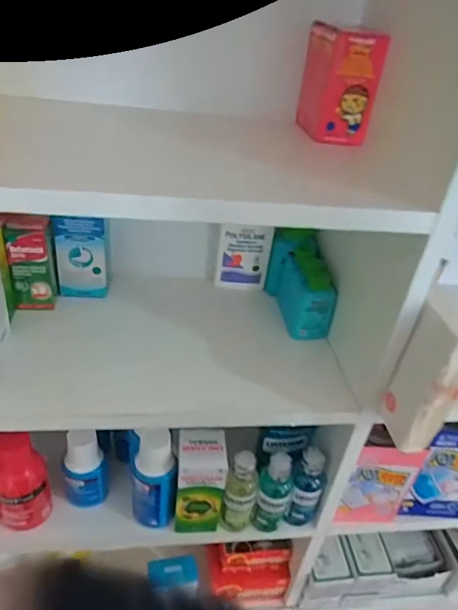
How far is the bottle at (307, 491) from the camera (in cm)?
56.9
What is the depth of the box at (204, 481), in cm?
54.7
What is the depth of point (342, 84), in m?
0.460
